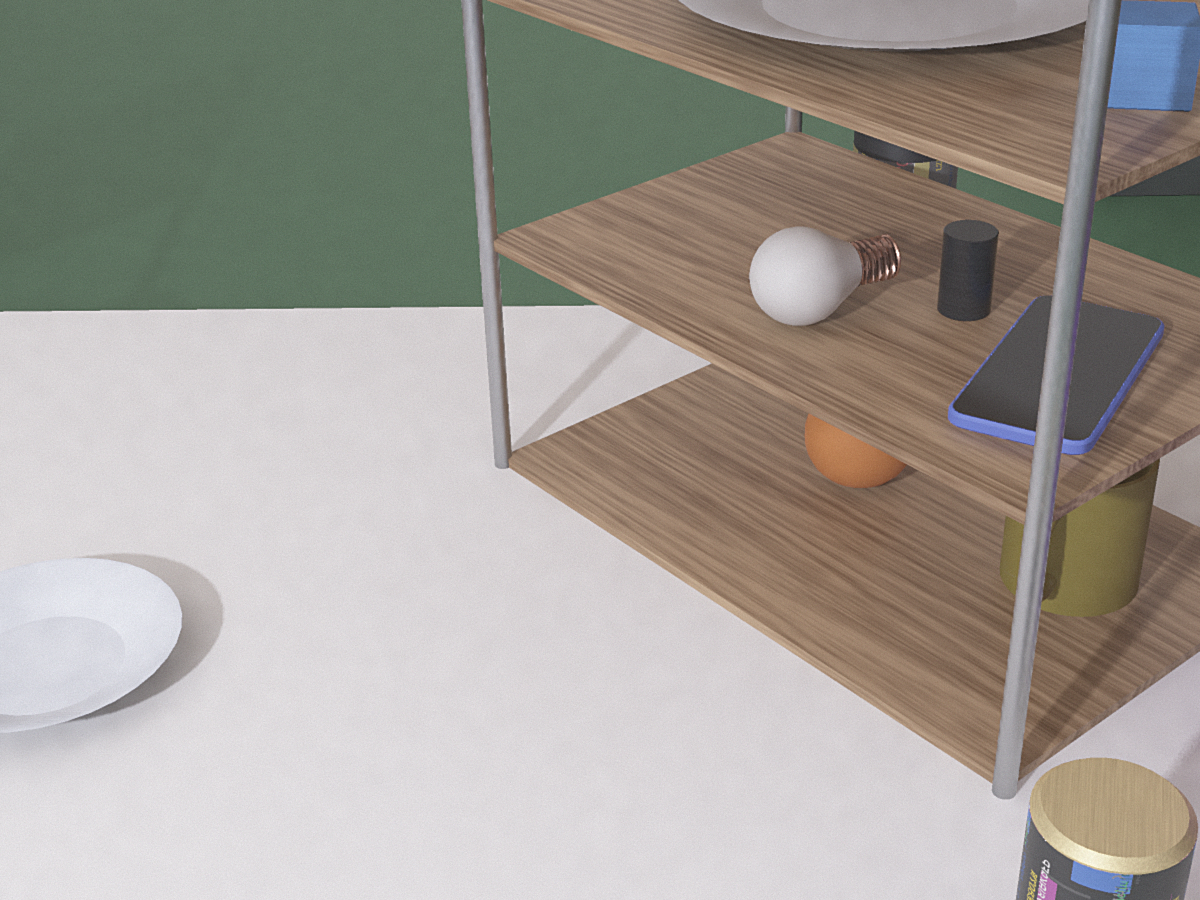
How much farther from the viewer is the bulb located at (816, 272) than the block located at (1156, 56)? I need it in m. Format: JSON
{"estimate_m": 0.155}
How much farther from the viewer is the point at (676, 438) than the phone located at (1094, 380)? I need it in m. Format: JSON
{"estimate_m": 0.290}
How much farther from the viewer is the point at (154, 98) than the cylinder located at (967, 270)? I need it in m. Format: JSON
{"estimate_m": 3.406}
